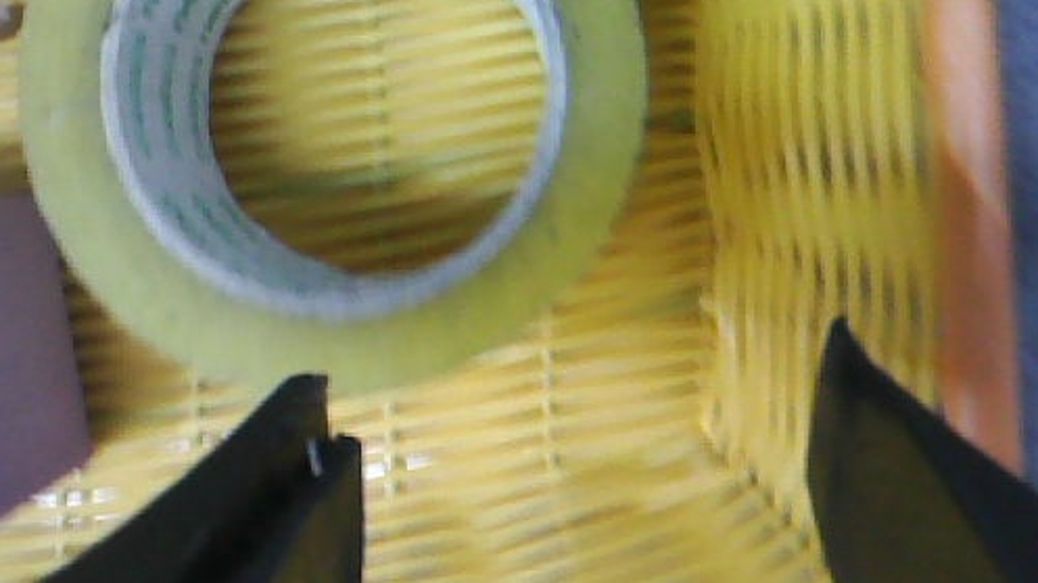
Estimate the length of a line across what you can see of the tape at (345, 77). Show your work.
Actual size ≈ 11.1 cm
Opposite edges: (21, 47), (641, 106)
Apparent size = sqrt((641 - 21)^2 + (106 - 47)^2) = 623 px
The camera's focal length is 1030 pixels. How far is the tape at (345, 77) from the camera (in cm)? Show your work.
Depth = focal length * actual size / apparent size = 1030 * 11.1 / 623 = 18.4 cm
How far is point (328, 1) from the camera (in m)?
0.236
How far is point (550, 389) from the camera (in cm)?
23.0
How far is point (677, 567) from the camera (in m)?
0.207
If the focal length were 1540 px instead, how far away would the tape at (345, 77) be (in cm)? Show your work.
Depth = focal length * actual size / apparent size = 1540 * 11.1 / 623 = 27.4 cm
